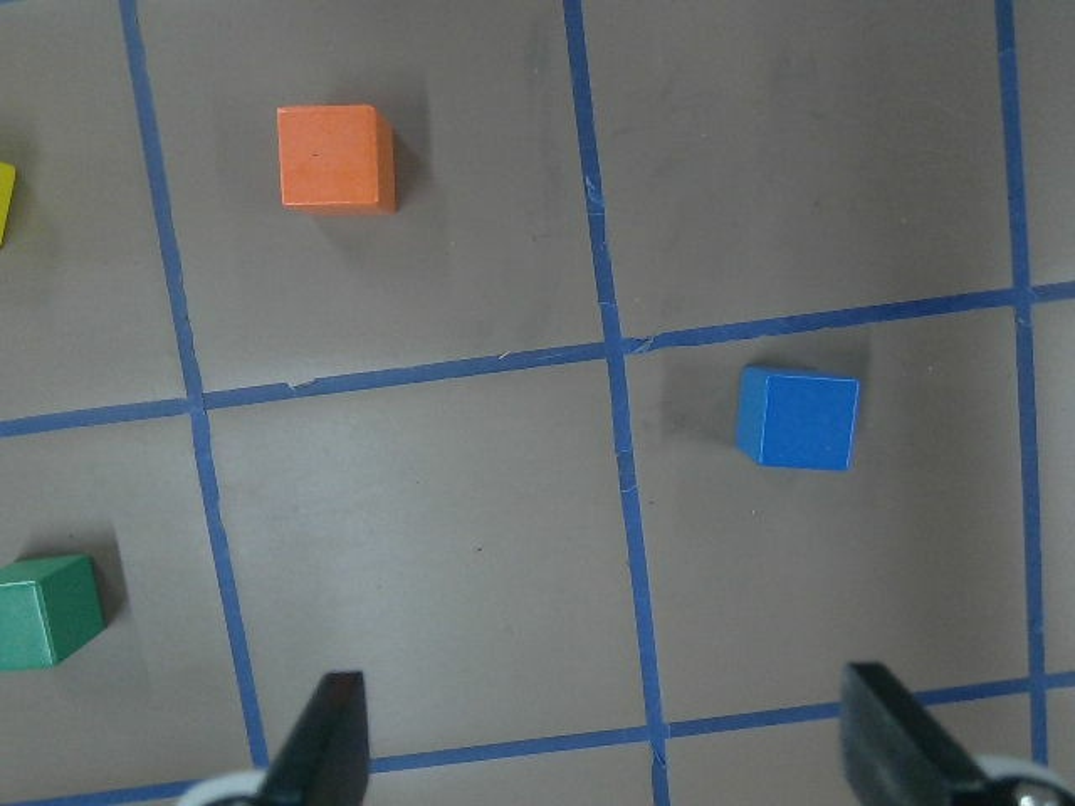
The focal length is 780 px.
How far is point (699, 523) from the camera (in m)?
0.461
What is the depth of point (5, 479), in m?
0.458
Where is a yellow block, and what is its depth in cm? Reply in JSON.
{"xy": [5, 168], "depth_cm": 42.3}
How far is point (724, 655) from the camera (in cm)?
47.2
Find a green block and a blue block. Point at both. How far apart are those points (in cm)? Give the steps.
Green block: at (51, 605), depth ~ 42.4 cm
Blue block: at (797, 412), depth ~ 40.2 cm
Offset across the image ~ 41.2 cm
Depth offset = 42.4 - 40.2 = 2.2 cm
Distance = sqrt(offset across the image**2 + depth offset**2) = sqrt(41.2**2 + 2.2**2) = 41.3 cm
